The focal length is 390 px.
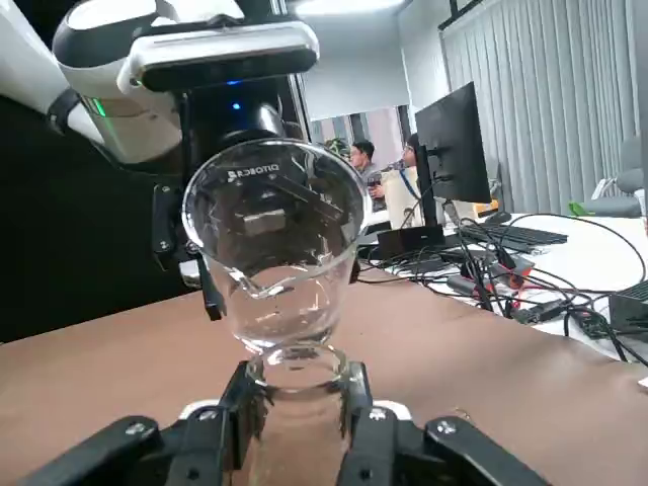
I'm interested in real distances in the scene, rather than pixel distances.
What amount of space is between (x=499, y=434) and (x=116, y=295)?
4.103 feet

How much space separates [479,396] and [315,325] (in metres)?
0.360

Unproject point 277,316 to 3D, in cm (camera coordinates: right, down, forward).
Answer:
(-2.2, 3.3, 18.2)

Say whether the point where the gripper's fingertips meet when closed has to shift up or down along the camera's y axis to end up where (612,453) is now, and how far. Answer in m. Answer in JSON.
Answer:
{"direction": "down", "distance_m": 0.130}

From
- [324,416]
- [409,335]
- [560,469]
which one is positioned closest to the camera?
[324,416]

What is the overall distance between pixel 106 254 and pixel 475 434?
138.7 centimetres

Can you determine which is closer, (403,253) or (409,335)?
(409,335)

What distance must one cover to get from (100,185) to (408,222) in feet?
3.730

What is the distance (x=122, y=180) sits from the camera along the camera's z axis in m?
1.248

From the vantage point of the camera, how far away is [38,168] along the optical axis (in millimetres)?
1171

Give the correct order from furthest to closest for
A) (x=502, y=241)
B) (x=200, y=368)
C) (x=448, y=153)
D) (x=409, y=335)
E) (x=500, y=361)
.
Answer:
1. (x=448, y=153)
2. (x=502, y=241)
3. (x=200, y=368)
4. (x=409, y=335)
5. (x=500, y=361)

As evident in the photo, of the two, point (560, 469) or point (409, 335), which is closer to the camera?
point (560, 469)

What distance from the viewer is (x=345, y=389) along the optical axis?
127 mm

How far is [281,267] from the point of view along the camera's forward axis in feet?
0.649

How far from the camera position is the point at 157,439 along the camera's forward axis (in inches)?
4.11

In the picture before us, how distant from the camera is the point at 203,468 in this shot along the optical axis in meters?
0.080

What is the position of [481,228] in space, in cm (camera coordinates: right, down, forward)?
(51.8, -5.4, 129.8)

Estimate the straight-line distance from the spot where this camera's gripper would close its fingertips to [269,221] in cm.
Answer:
8.2

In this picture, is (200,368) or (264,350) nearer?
(264,350)

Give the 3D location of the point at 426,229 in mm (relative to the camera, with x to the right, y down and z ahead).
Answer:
(304, -46, 1177)

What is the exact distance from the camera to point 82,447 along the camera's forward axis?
0.096 m

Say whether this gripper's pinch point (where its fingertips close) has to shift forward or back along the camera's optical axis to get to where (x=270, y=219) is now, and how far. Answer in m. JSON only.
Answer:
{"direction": "forward", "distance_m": 0.044}

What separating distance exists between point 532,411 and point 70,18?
520 mm

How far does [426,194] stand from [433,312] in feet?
2.160

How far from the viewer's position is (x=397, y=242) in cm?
111.5

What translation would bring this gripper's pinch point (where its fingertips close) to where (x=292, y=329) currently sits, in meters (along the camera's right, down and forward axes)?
(-0.007, -0.014, 0.030)

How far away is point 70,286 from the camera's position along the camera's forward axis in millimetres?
1248
